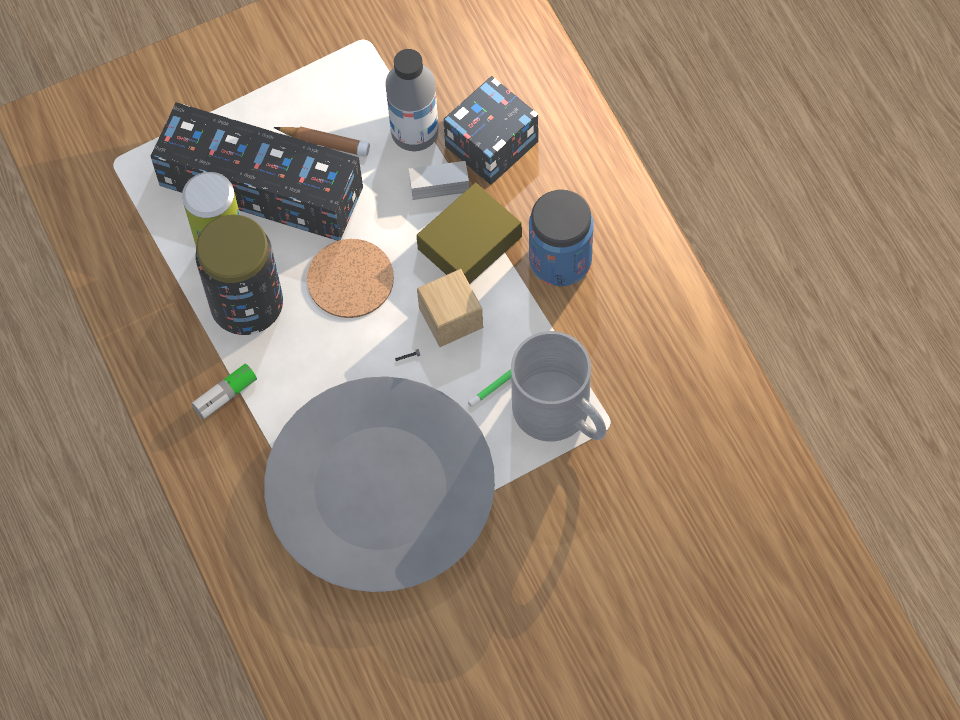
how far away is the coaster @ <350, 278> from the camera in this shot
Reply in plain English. Approximately 2.47 m.
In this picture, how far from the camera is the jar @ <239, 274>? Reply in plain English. About 2.33 m.
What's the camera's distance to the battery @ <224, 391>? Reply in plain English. That's 2.40 m.
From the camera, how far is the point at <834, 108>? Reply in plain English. Approximately 3.50 m.
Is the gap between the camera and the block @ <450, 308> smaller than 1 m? no
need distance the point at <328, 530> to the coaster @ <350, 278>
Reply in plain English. It comes to 0.29 m.
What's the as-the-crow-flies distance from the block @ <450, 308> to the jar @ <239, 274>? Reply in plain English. Around 0.22 m, point to point.
